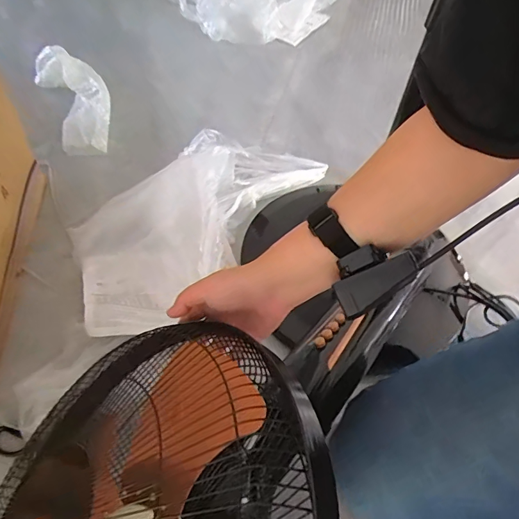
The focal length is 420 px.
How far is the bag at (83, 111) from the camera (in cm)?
95.8
